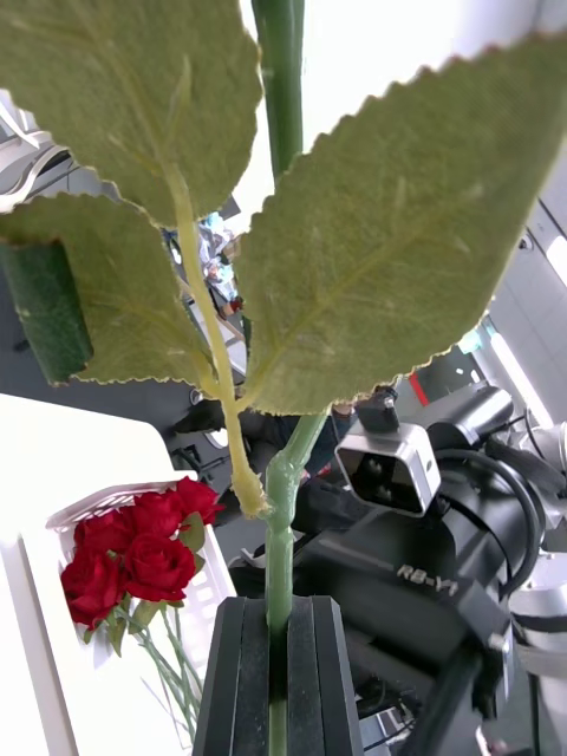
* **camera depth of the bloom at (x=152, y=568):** 0.517 metres
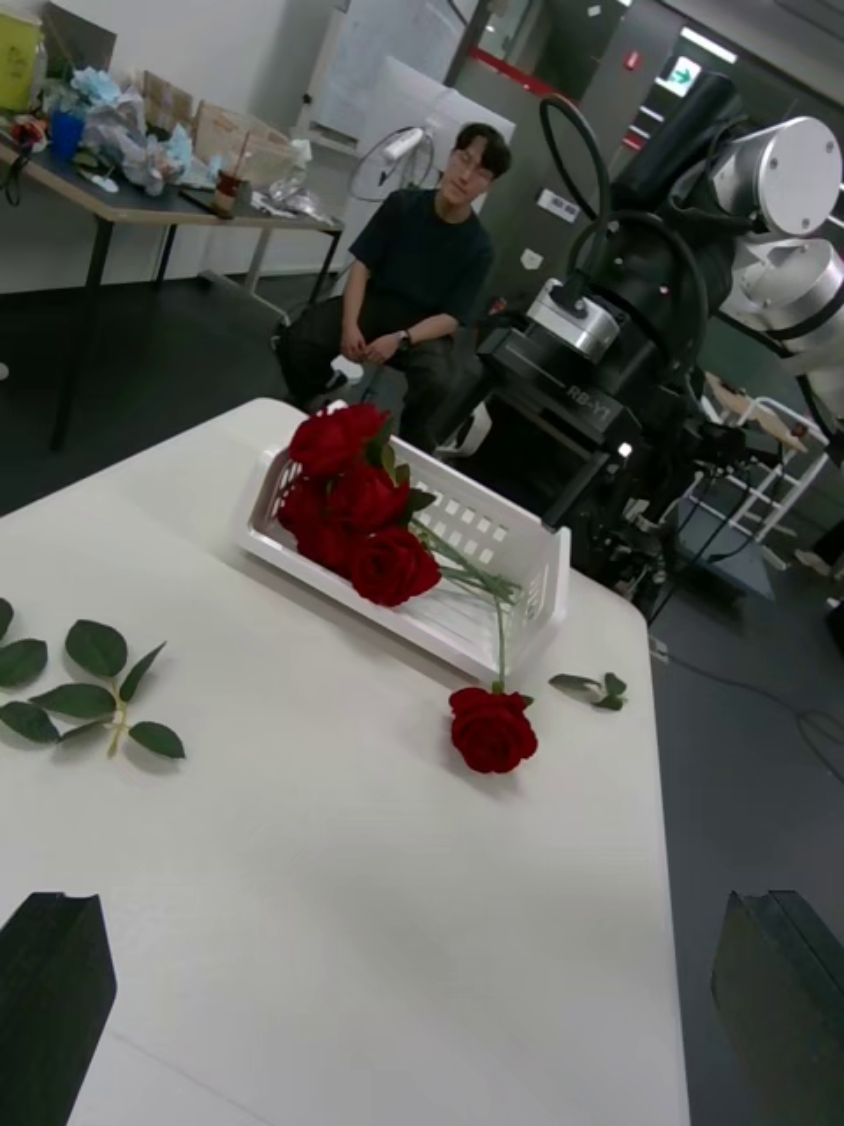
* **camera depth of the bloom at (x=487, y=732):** 0.641 metres
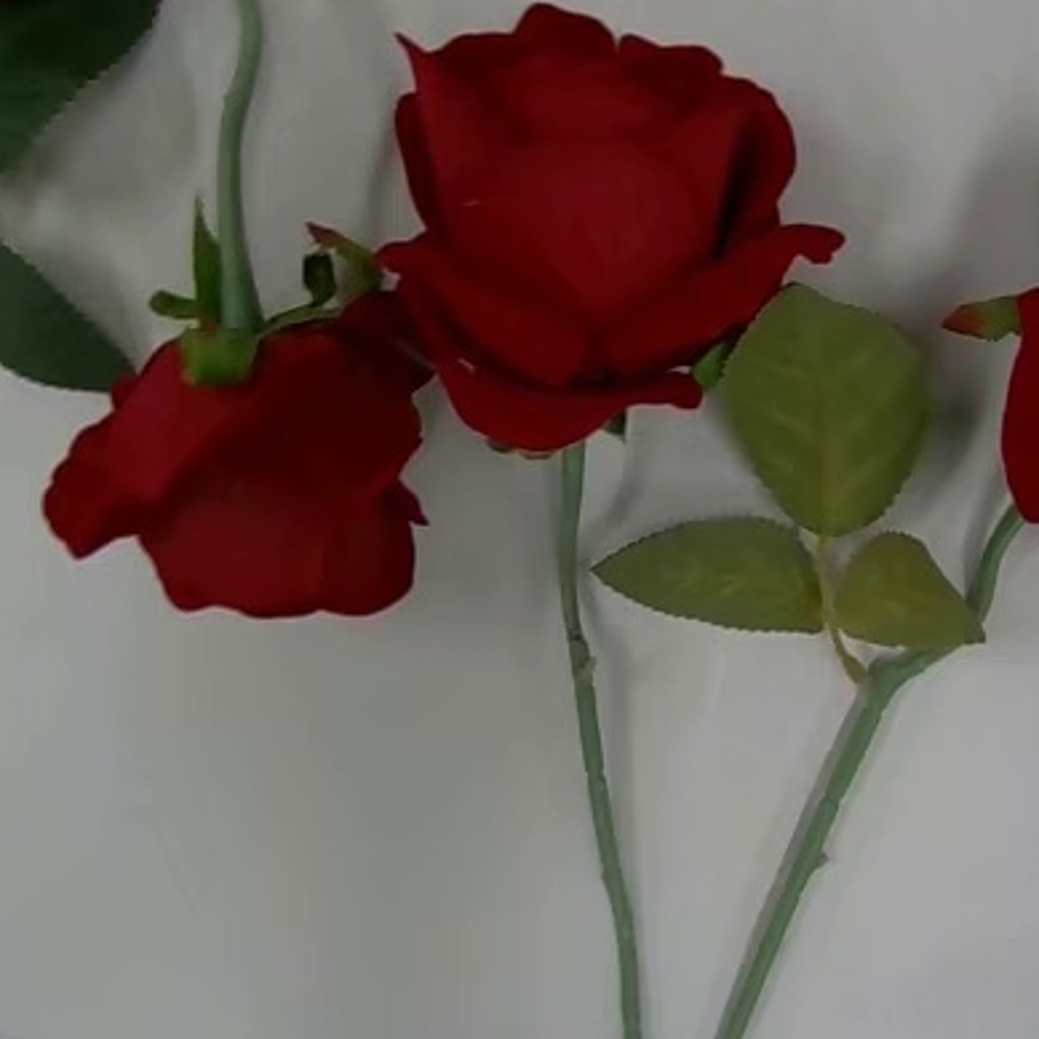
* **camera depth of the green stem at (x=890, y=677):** 0.263 metres
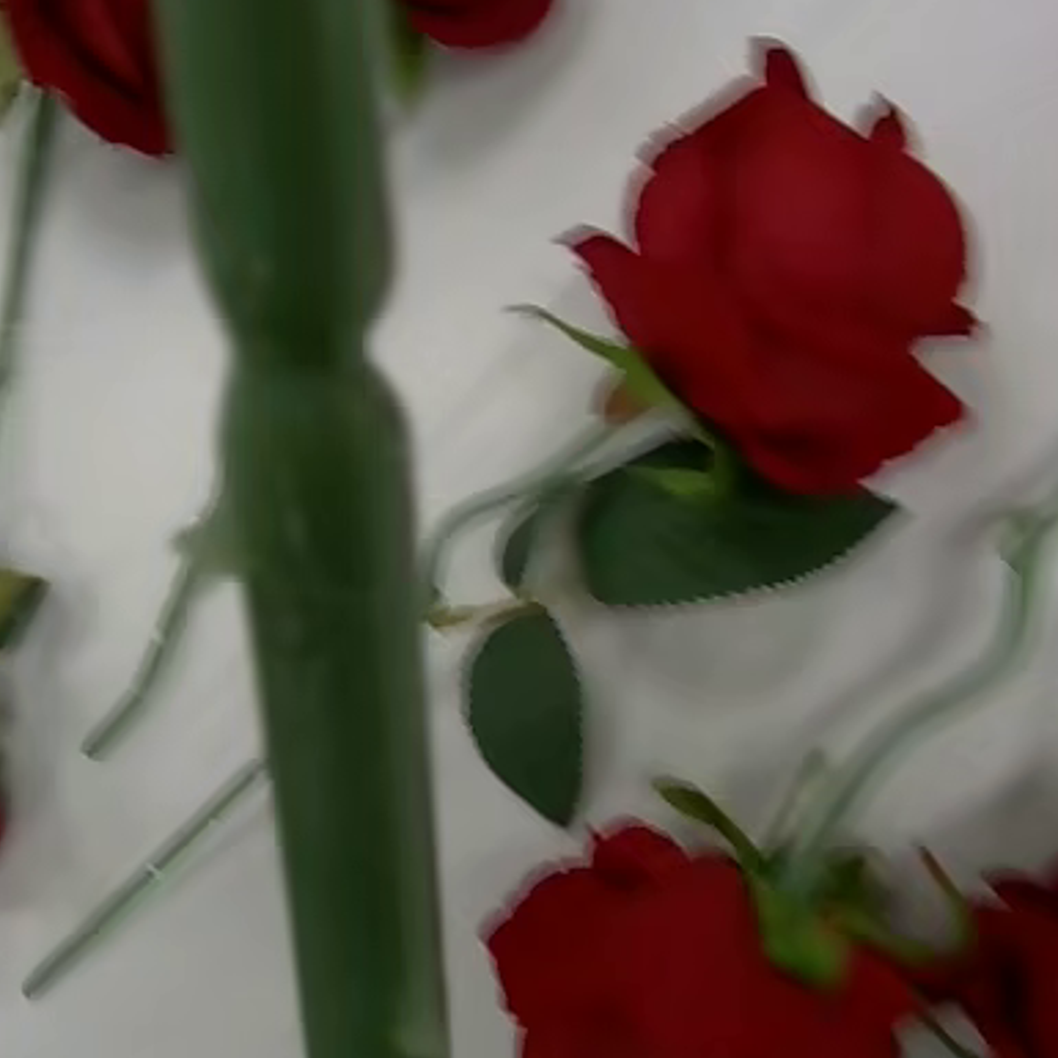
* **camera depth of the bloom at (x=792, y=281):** 0.194 metres
